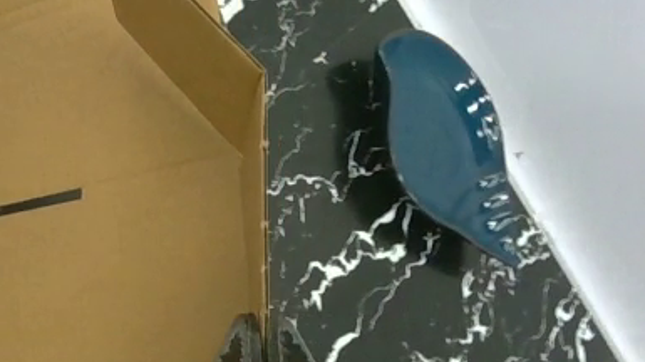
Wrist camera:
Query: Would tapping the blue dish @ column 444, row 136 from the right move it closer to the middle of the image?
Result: yes
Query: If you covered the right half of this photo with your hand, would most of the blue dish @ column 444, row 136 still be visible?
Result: no
